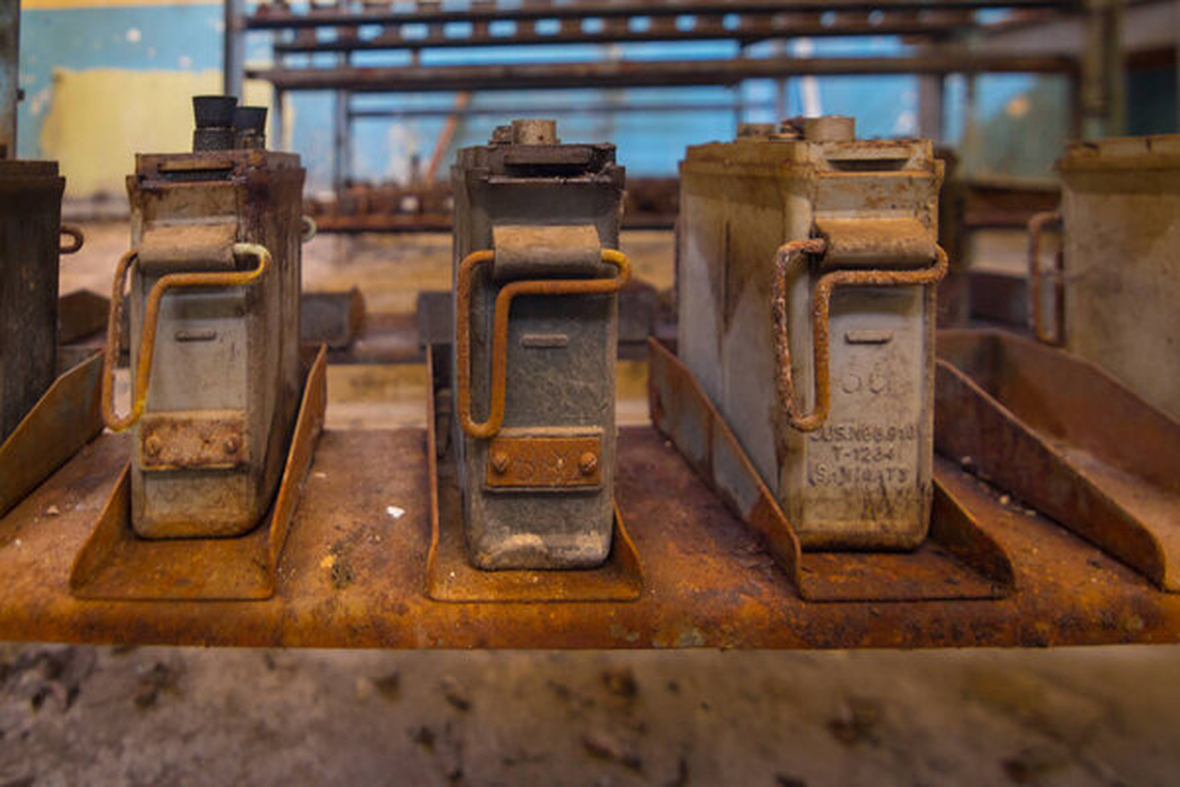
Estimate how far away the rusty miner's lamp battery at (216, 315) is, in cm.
47.2
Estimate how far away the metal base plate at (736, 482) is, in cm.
47.3
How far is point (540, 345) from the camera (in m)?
0.447
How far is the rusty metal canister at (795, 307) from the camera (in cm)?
46.7
